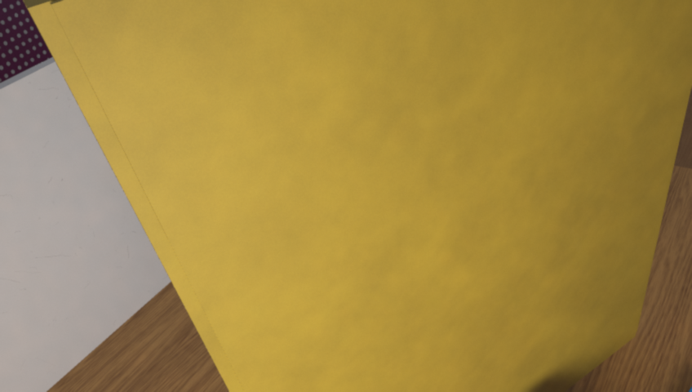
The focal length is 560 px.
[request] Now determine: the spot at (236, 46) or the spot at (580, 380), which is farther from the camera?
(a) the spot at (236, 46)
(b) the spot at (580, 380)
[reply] b
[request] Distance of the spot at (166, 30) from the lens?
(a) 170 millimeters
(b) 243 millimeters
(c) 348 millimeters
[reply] b
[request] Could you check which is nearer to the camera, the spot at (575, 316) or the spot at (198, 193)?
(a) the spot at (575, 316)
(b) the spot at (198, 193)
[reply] b
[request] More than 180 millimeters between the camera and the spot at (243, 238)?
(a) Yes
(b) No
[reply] a
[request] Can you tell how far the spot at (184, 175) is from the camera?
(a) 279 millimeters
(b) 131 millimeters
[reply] a
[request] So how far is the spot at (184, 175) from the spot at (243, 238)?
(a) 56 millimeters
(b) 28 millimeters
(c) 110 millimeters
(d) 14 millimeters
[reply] a
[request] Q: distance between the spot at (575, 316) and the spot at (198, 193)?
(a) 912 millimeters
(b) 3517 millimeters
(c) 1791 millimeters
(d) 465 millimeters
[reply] d
